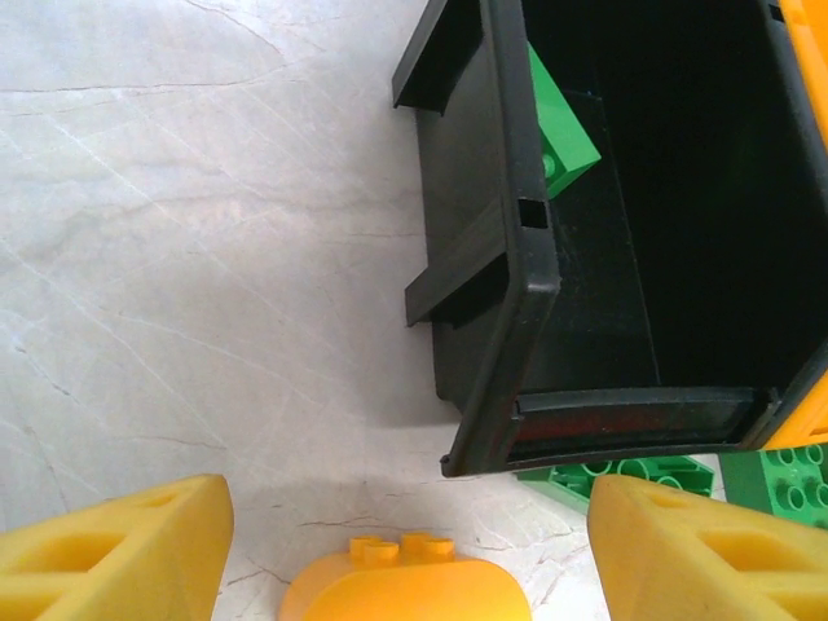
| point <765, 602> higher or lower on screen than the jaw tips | Lower. |
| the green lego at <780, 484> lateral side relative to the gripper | Right. |
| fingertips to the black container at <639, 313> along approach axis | 12.3 centimetres. |
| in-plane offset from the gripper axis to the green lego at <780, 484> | Right 14.3 centimetres / down 7.2 centimetres. |
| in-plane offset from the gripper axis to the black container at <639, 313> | Right 9.8 centimetres / down 2.2 centimetres. |
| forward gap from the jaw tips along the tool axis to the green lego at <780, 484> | 7.6 centimetres. |
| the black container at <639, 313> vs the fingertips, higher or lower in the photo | Higher. |
